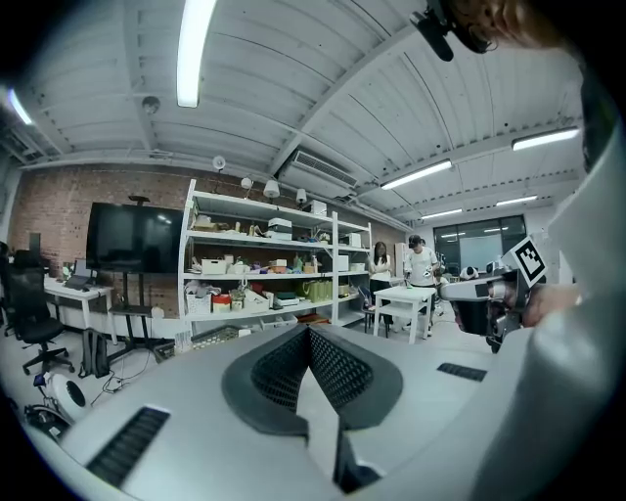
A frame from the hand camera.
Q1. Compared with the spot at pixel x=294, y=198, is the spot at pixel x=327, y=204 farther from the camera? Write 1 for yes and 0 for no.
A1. 1

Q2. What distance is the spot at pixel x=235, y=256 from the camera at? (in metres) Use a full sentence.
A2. The distance between the lens and the spot at pixel x=235, y=256 is 2.02 m.

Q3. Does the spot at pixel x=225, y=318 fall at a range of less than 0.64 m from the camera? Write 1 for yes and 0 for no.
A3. 0

